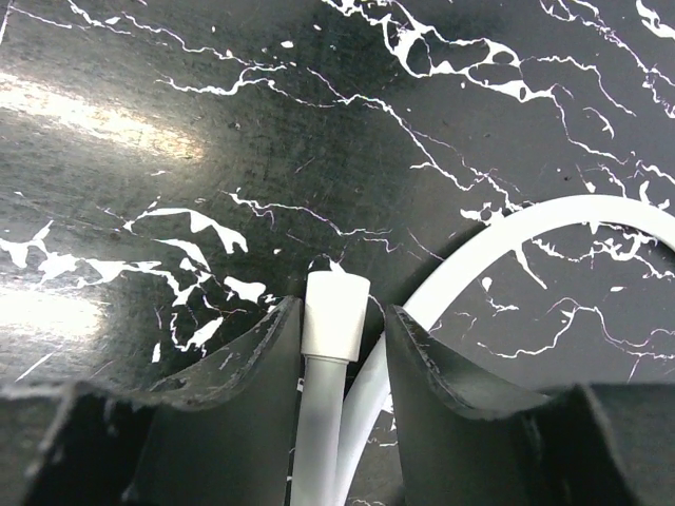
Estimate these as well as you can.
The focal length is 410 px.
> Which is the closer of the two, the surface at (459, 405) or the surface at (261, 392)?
surface at (459, 405)
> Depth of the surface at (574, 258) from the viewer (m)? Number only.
0.217
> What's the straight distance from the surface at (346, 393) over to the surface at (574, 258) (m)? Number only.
0.143
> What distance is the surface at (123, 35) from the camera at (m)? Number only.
0.133
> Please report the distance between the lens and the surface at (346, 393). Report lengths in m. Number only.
0.162
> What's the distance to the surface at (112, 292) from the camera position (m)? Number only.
0.130
